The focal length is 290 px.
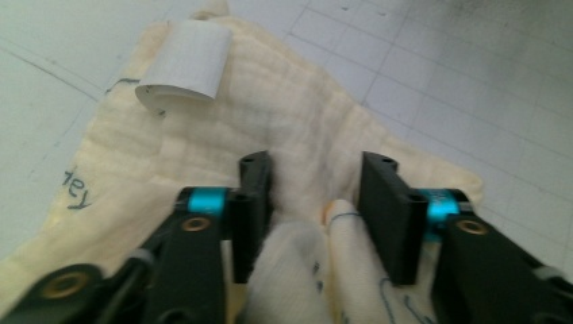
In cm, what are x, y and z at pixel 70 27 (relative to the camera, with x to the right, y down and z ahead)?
(-10.4, -6.5, 14.1)

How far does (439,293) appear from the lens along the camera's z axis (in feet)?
0.217

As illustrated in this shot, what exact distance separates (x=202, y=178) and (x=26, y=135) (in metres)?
0.087

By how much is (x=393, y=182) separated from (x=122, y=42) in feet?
0.454

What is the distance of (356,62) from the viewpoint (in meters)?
0.139

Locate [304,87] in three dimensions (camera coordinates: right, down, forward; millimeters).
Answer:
(6, -25, 98)

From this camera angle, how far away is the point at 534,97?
5.32 inches

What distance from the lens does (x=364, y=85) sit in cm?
13.5

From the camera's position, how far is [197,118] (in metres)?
0.095

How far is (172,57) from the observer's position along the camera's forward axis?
0.091 meters

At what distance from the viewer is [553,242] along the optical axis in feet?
0.371

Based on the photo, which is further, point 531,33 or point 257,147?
point 531,33

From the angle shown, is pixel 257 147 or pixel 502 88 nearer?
pixel 257 147

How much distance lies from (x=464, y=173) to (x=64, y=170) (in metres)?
0.157

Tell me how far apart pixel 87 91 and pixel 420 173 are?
14.3cm

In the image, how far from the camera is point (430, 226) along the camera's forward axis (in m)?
0.071

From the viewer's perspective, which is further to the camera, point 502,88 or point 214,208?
point 502,88
